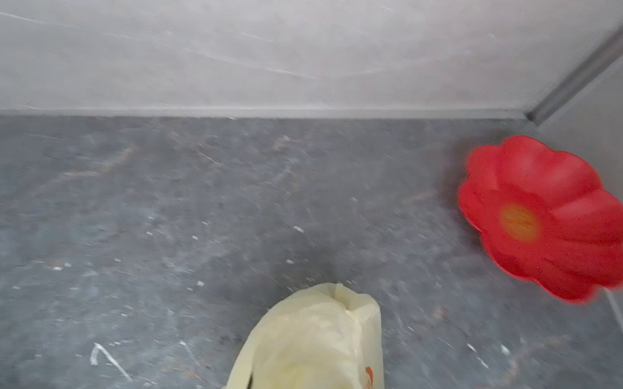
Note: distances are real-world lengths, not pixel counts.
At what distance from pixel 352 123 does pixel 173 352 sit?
1.548 feet

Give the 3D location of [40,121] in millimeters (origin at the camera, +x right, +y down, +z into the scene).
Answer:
(-500, -126, 518)

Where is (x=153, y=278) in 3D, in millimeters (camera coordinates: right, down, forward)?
(-237, 117, 434)

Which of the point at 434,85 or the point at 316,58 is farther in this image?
the point at 434,85

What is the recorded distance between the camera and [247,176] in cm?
53.0

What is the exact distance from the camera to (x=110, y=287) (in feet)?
1.377

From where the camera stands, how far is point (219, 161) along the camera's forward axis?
1.754ft

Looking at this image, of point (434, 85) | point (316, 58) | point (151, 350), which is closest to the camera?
point (151, 350)

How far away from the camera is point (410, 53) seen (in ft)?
1.805

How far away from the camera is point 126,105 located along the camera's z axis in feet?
1.818

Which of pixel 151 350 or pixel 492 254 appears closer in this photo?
pixel 151 350

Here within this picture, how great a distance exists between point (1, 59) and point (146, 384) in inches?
20.90

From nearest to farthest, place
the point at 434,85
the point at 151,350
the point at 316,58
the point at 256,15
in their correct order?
the point at 151,350
the point at 256,15
the point at 316,58
the point at 434,85

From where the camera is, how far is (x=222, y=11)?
44.4 centimetres

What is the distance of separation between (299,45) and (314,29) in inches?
1.33

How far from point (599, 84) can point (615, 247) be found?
10.62 inches

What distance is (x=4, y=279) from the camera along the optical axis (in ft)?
1.312

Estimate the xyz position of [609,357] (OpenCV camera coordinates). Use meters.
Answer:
(0.416, 0.218, 0.491)

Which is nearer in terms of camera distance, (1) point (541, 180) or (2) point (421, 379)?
(2) point (421, 379)

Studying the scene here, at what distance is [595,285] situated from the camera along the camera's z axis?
483 millimetres

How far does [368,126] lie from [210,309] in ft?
1.363

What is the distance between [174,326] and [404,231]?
1.244 feet

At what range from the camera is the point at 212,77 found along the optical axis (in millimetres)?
535
